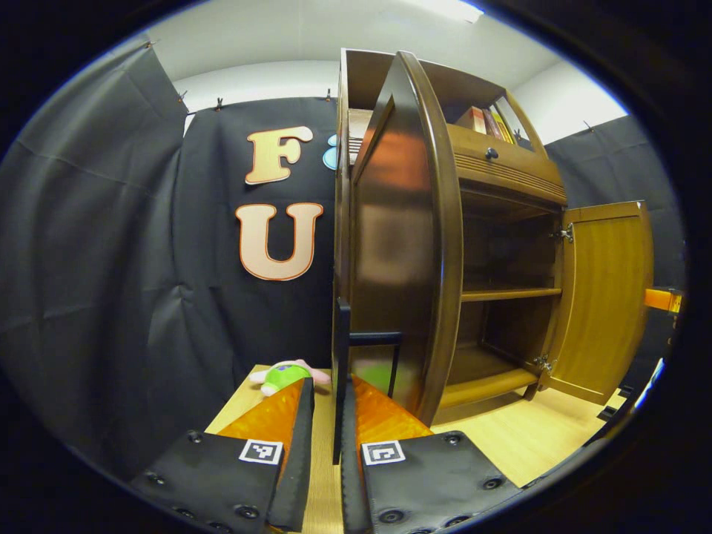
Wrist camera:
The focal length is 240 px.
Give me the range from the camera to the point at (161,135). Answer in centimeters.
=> Close to 60.1 cm.
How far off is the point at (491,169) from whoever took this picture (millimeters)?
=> I'd estimate 357 mm.
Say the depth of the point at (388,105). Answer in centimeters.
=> Somewhere near 16.9 cm.
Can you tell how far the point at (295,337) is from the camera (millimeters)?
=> Estimated at 866 mm.
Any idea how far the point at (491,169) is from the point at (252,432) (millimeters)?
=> Around 503 mm.
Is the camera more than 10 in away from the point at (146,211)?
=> Yes.
